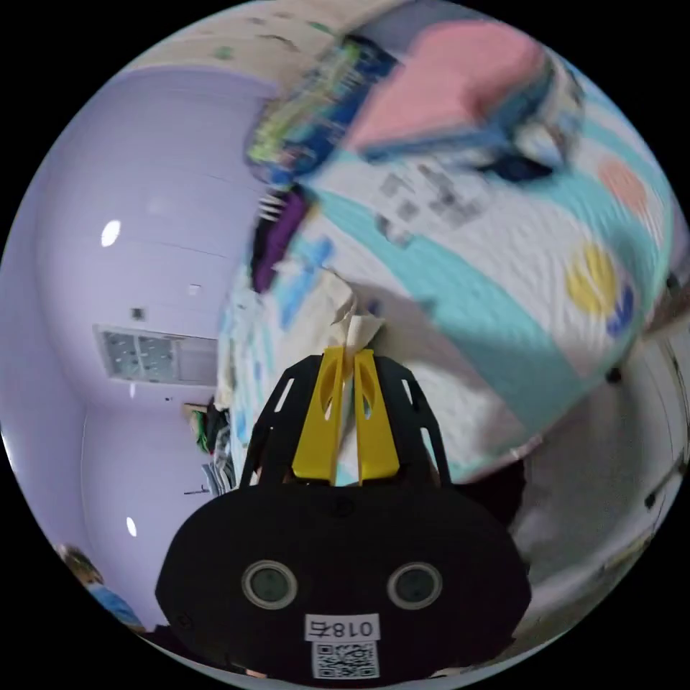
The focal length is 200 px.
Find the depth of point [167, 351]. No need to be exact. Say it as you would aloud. one hundred sixty-seven centimetres
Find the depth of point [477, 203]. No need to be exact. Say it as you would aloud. fifteen centimetres
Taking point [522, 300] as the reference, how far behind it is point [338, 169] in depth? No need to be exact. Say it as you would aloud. twenty-eight centimetres
